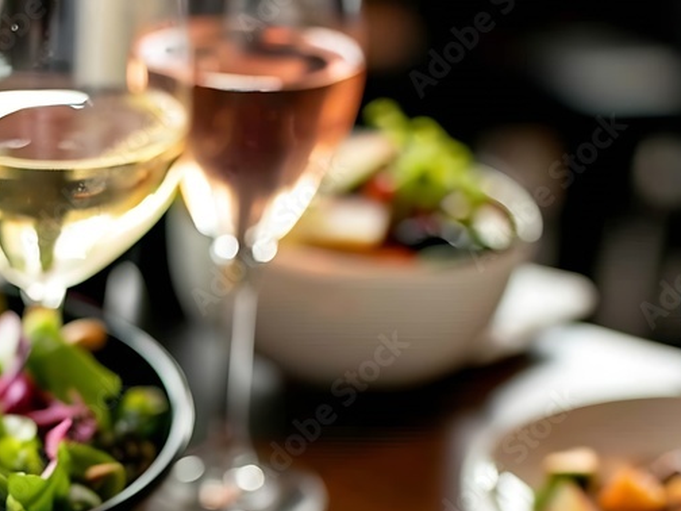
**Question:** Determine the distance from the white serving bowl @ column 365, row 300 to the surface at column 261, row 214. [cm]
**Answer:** 8.6 centimeters

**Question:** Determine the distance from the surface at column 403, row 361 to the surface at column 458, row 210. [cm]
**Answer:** 11.2 centimeters

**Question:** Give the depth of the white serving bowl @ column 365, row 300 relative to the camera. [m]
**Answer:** 1.025 meters

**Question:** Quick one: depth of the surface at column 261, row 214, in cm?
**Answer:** 96.3 centimeters

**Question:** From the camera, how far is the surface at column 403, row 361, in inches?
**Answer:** 41.1 inches

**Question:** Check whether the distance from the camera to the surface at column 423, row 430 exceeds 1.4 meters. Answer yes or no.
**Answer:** no

